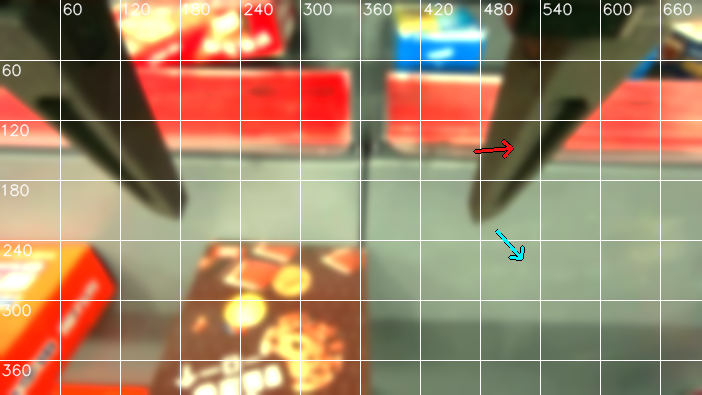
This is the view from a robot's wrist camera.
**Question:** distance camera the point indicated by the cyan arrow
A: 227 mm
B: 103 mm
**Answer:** A

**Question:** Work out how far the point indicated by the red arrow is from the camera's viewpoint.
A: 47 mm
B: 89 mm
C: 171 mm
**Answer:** B

